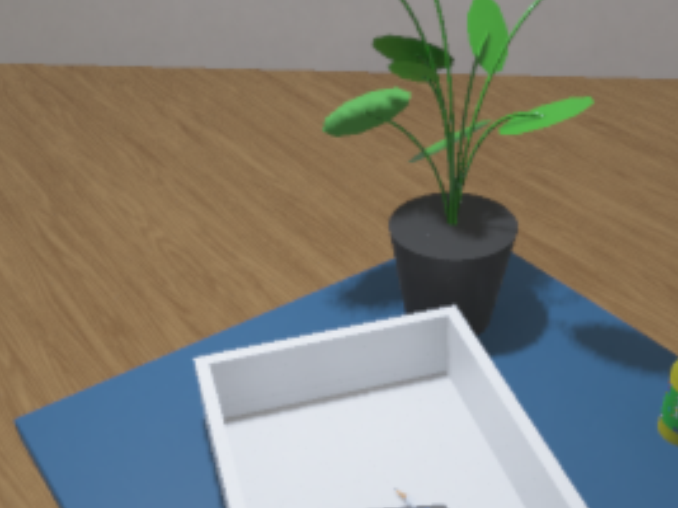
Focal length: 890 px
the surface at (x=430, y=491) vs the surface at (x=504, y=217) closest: the surface at (x=430, y=491)
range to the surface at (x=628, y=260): 100.7 in
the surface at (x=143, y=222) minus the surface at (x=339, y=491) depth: 80.8 in
